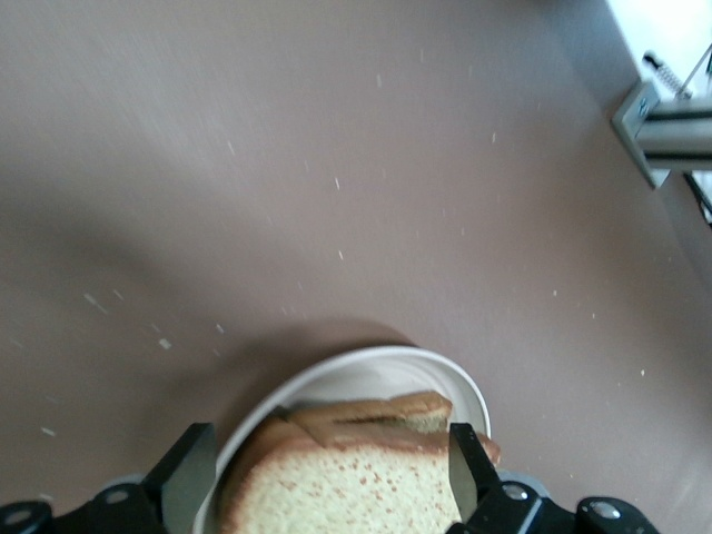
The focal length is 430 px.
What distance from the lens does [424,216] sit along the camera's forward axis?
0.864 ft

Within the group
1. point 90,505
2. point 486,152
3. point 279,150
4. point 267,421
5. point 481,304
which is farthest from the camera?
point 481,304

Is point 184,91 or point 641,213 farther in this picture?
point 641,213

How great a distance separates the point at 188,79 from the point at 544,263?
263mm

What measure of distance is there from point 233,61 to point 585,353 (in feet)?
1.151

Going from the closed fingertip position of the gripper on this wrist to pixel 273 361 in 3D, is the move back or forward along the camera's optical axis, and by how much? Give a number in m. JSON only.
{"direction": "forward", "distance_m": 0.079}

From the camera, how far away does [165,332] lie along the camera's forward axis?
21.3 centimetres

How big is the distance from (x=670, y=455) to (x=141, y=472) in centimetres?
55.7

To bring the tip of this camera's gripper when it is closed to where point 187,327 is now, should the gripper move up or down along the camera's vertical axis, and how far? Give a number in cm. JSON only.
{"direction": "up", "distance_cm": 3.4}

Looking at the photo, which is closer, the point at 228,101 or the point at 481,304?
the point at 228,101

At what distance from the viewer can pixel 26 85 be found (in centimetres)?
16.7

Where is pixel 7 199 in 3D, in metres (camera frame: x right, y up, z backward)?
(-0.143, 0.029, -0.173)

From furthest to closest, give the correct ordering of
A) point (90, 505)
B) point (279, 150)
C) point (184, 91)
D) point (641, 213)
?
point (641, 213) → point (279, 150) → point (184, 91) → point (90, 505)

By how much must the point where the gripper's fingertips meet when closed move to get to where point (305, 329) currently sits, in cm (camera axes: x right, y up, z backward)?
(-2.1, 2.9, -8.3)

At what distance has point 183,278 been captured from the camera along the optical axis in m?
0.210

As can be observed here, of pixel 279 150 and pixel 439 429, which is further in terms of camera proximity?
pixel 439 429

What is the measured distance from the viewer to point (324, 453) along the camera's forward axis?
0.711ft

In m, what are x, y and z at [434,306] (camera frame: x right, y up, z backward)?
(0.049, -0.023, -0.285)

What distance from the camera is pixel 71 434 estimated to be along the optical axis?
0.674ft

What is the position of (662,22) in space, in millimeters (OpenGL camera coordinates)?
(220, 182, -312)

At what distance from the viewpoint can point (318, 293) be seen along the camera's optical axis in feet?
0.805

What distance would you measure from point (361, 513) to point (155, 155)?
0.205 metres

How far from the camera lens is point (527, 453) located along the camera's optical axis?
371mm

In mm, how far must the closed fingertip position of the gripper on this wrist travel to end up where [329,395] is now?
95

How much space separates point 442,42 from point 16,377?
0.885 feet

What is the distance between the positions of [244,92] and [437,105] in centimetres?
11.1

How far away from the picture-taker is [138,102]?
18.4 cm
